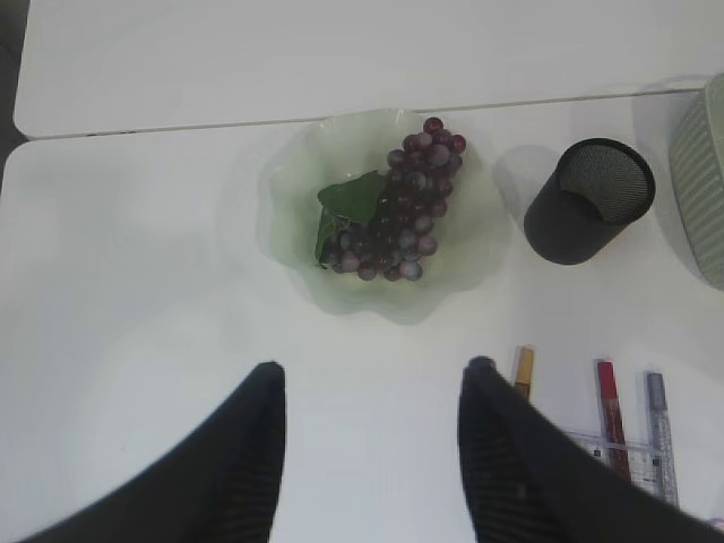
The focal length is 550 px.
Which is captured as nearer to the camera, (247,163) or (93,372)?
(93,372)

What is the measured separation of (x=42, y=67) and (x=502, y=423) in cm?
70.6

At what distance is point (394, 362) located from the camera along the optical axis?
51.9 cm

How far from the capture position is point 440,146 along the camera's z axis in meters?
0.491

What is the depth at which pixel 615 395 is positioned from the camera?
0.503 m

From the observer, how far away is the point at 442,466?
48.7 cm

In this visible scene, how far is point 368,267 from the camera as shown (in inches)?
20.00

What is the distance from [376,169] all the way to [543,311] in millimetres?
219

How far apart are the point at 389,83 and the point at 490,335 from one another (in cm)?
30.3

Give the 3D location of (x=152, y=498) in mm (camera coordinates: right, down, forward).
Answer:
(-26, 31, 70)

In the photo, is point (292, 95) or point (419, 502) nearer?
point (419, 502)

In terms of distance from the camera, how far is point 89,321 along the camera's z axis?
531mm

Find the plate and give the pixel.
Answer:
(282, 214)

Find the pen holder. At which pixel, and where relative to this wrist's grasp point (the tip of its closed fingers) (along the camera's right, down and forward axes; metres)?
(588, 200), offset (0.229, -0.085, 0.452)

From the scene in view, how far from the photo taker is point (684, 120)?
55.4 cm

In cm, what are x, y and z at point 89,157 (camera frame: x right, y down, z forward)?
(-28.9, -10.1, 59.4)

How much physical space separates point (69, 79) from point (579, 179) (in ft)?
1.836

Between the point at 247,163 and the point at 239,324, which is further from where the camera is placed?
the point at 247,163

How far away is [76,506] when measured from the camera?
47.5 centimetres
